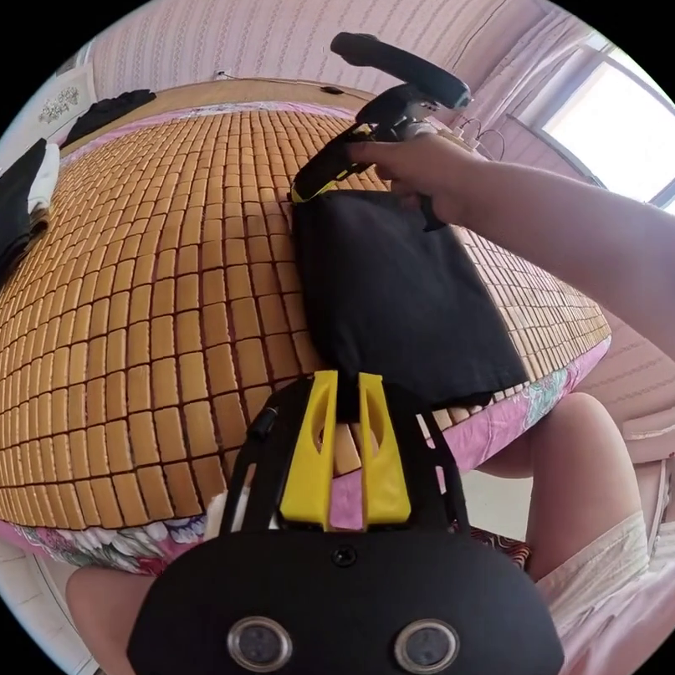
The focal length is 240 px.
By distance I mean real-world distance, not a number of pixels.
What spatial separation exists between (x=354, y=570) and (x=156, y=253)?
35.4cm

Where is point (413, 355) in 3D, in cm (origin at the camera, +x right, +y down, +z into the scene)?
(8.5, 1.9, 25.4)

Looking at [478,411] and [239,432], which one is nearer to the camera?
[239,432]

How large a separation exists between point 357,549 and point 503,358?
1.190ft

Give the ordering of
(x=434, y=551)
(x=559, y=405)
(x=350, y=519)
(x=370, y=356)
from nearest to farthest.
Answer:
(x=434, y=551), (x=350, y=519), (x=370, y=356), (x=559, y=405)

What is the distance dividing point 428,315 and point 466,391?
0.106 meters

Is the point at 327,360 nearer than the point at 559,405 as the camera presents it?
Yes

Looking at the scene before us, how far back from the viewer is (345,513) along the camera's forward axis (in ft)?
0.573

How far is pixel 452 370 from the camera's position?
0.863ft

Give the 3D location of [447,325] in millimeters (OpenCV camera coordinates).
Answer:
(142, -18, 288)

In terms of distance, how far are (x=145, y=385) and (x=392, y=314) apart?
269 millimetres

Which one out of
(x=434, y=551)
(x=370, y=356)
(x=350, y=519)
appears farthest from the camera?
(x=370, y=356)

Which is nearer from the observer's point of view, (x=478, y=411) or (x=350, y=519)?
(x=350, y=519)

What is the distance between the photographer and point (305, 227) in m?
0.291

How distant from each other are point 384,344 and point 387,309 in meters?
0.044

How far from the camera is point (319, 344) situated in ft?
0.780

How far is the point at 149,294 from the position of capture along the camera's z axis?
8.62 inches

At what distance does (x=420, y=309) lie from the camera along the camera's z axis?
283 millimetres

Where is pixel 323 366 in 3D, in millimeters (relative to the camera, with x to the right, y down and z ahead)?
(-14, 29, 232)

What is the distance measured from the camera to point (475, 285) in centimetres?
34.5

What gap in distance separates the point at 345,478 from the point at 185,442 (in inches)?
5.84

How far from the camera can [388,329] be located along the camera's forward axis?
0.843ft

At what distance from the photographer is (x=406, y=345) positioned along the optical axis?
256 mm
